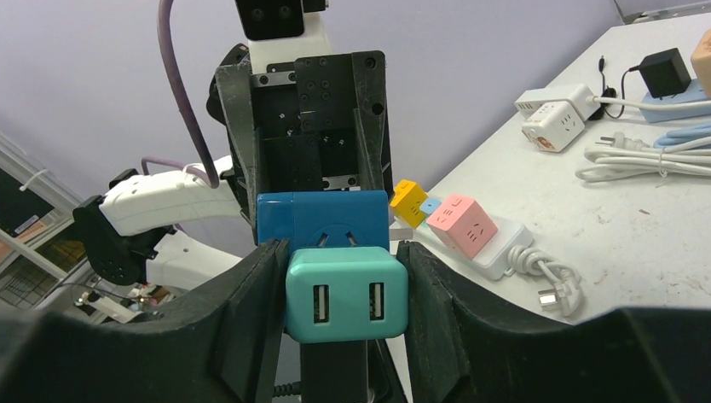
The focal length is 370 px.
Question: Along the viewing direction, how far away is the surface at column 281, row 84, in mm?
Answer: approximately 254 mm

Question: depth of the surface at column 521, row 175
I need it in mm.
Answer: approximately 610 mm

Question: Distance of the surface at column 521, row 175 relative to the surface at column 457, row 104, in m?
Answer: approximately 0.23 m

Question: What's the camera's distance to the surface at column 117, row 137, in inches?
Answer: approximately 26 in

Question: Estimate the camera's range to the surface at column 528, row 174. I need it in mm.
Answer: approximately 595 mm

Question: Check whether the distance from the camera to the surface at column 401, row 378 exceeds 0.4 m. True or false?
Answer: true

